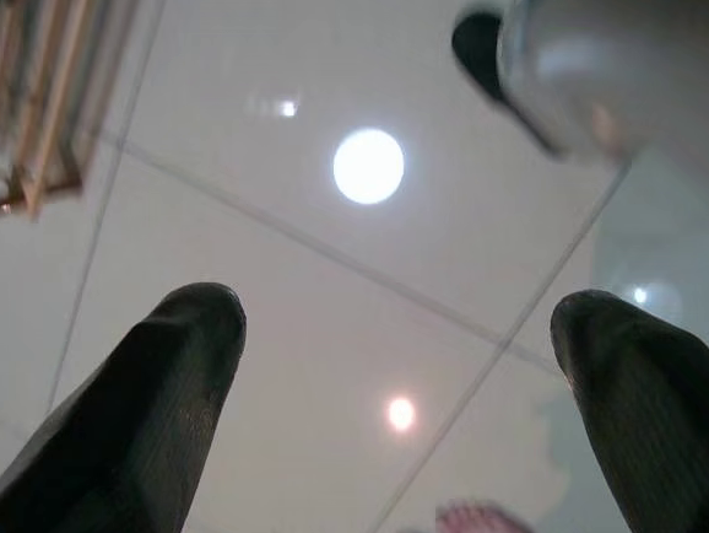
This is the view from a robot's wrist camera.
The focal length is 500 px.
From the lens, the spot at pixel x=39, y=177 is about 25.6 inches away.
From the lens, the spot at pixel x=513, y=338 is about 26.1 inches away.
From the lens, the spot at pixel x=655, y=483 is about 2.7 inches away.
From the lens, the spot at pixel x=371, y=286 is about 27.0 inches away.
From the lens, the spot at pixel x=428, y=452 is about 29.3 inches away.
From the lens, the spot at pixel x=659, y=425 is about 2.7 inches away.
